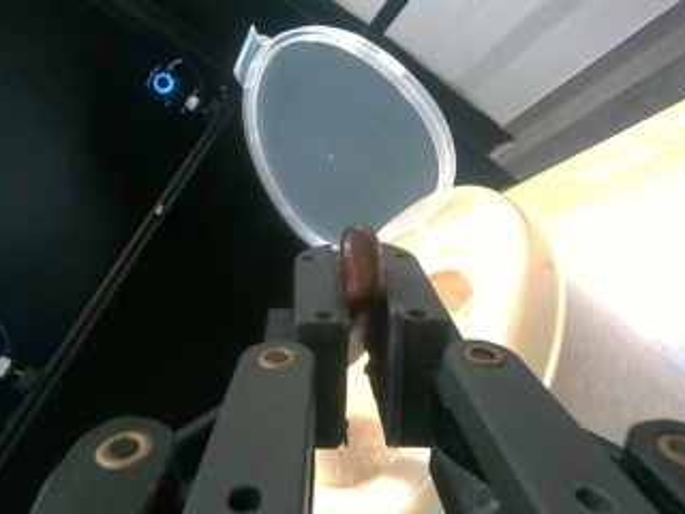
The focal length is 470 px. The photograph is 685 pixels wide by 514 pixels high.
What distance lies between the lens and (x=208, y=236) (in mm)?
1280

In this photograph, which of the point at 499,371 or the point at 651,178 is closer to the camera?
the point at 499,371

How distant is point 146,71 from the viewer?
51.43 inches

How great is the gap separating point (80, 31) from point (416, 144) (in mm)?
1389

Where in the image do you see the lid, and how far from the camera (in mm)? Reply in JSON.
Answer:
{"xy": [343, 133], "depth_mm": 256}

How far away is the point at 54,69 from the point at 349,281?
141.3cm

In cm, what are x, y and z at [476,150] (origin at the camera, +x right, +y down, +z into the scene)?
(49.2, -39.3, 176.1)

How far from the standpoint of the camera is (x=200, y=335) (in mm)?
1204

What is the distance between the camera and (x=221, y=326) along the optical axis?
4.069ft

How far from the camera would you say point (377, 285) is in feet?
0.30

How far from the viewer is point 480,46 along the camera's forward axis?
1.70 meters

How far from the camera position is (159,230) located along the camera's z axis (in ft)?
3.98

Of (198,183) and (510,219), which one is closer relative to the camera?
(510,219)

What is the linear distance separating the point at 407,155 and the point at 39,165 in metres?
1.18

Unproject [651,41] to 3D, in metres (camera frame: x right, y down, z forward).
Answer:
(0.988, -0.690, 1.554)

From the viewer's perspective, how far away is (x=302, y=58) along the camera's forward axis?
238mm

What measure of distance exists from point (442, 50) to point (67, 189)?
1369mm

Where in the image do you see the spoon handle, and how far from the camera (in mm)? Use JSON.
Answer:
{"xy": [356, 264], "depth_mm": 92}

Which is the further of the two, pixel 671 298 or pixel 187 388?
pixel 187 388
